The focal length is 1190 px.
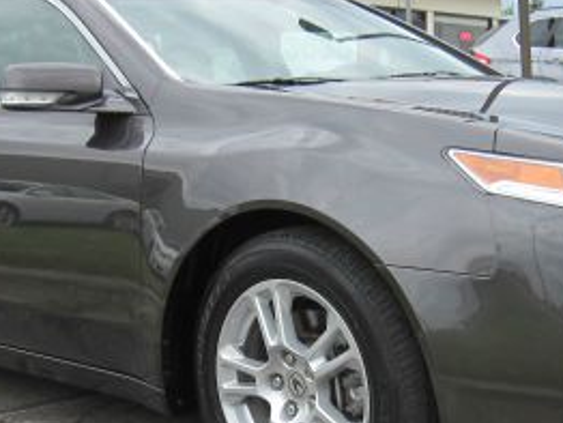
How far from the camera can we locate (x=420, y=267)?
2.74m

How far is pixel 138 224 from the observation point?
3.36 m

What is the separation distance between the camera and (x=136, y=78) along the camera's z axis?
3.54 m

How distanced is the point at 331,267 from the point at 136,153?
789 millimetres

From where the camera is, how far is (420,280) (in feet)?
9.00

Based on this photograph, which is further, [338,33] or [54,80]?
[338,33]

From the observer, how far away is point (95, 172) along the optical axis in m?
3.49

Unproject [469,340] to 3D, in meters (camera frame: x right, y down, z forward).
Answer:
(0.42, 0.29, 2.68)

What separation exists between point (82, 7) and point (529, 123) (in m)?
1.59

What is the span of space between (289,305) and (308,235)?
0.19 meters

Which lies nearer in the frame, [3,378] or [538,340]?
[538,340]

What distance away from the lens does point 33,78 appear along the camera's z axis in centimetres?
342

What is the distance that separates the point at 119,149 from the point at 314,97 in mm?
630

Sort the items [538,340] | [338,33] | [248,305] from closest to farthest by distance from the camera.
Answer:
[538,340]
[248,305]
[338,33]

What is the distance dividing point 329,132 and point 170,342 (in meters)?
0.79

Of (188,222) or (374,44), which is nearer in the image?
(188,222)

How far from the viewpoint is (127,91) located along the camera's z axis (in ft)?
11.6

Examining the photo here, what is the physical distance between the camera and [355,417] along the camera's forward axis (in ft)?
9.80

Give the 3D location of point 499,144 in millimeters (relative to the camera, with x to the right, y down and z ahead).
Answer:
(505, -154, 2769)

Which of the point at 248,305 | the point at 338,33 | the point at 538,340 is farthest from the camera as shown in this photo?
the point at 338,33

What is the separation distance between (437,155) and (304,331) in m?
0.62

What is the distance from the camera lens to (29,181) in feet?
12.1

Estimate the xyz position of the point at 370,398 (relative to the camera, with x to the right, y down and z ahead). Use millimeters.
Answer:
(216, 452, 2864)
